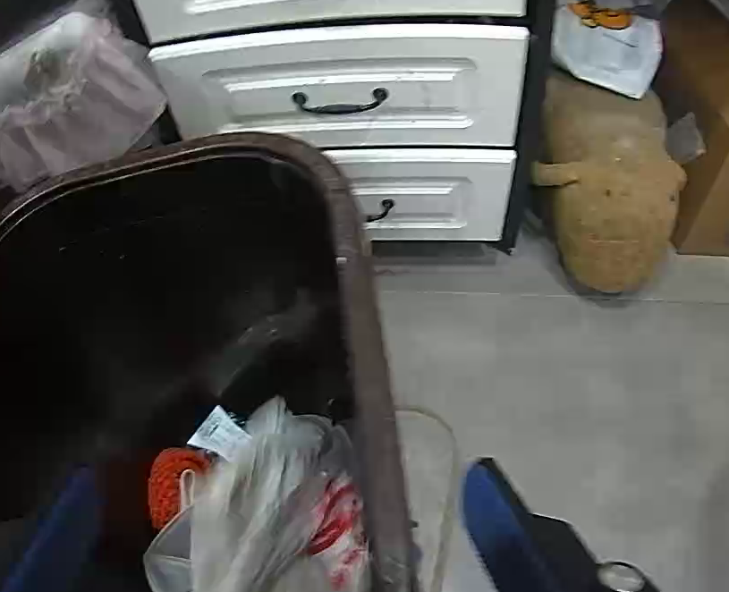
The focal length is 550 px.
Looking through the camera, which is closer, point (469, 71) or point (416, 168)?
point (469, 71)

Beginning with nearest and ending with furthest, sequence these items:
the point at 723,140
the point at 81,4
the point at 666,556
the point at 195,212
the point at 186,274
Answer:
the point at 195,212 < the point at 186,274 < the point at 81,4 < the point at 666,556 < the point at 723,140

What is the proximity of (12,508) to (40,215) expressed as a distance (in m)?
0.161

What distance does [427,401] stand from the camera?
0.740 m

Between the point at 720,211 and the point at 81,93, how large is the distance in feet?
3.110

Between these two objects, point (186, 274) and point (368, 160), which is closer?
point (186, 274)

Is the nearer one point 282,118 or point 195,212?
point 195,212

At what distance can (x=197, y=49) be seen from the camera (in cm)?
56.5

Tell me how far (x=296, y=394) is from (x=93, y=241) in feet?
0.706

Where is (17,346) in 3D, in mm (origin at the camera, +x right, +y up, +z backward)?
(-192, -27, -262)

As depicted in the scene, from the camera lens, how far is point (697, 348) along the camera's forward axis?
76.1cm

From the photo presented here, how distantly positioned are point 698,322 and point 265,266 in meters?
0.771

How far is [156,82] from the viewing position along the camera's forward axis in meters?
0.600

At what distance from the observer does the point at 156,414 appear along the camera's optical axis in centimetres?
41.9

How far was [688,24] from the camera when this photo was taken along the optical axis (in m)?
0.729

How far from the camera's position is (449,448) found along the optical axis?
479 millimetres

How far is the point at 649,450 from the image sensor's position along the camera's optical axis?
2.223ft

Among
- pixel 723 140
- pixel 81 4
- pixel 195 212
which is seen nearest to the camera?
pixel 195 212

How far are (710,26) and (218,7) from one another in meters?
0.759

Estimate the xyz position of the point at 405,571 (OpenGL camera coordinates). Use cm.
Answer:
(1.4, -7.9, -14.5)

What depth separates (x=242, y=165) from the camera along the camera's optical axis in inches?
10.50

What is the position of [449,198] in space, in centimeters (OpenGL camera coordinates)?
(11.8, 13.3, -74.1)

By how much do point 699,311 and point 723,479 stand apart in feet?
0.927
